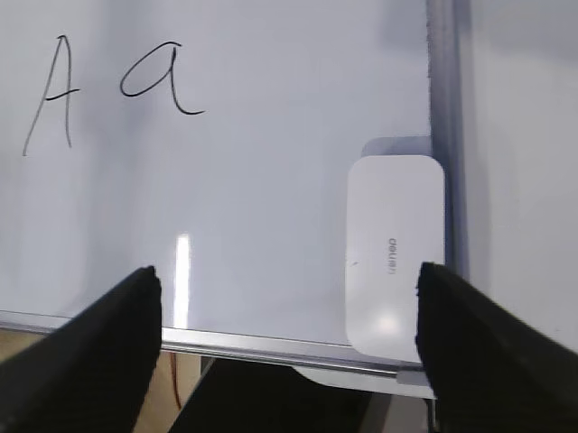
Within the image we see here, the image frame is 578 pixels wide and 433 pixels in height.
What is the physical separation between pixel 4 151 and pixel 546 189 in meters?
0.482

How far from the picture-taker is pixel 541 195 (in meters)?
0.294

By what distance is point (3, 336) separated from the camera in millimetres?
445

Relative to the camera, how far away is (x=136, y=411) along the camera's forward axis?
10.4 centimetres

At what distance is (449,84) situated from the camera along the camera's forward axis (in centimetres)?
31.4

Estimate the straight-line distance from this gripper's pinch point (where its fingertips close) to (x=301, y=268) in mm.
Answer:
215

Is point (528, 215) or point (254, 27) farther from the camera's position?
point (254, 27)

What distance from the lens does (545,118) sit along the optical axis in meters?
0.297

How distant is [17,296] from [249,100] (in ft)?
0.952

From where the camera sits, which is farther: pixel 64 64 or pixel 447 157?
pixel 64 64

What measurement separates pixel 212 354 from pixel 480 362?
28.5cm

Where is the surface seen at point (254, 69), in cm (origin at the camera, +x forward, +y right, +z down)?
(36.4, -3.0, -10.7)

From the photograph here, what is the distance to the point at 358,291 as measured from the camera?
28.3 centimetres

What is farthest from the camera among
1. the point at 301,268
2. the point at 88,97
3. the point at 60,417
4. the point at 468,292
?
the point at 88,97

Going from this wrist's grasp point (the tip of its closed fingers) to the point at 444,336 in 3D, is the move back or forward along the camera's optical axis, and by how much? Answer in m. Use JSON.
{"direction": "back", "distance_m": 0.019}

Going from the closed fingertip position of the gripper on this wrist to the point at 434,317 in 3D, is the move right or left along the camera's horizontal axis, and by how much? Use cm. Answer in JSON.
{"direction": "right", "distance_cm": 3.6}

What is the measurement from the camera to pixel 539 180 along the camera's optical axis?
29.5 centimetres

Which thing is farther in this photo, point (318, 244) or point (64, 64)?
point (64, 64)

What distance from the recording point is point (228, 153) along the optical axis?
1.195 feet

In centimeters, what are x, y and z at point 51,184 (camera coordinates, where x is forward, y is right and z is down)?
(42.2, -22.6, -1.5)

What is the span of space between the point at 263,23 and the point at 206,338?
10.19 inches

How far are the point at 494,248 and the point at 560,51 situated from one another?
13.9 centimetres

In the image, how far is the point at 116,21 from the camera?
16.27 inches

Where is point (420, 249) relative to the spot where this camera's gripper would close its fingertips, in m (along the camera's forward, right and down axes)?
(0.152, 0.081, 0.005)

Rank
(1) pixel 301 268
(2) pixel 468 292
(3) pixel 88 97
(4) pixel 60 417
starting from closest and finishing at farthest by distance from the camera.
(4) pixel 60 417, (2) pixel 468 292, (1) pixel 301 268, (3) pixel 88 97

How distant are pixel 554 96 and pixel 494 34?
5.9 centimetres

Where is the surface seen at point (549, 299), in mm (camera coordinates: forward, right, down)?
(287, 166, 64)
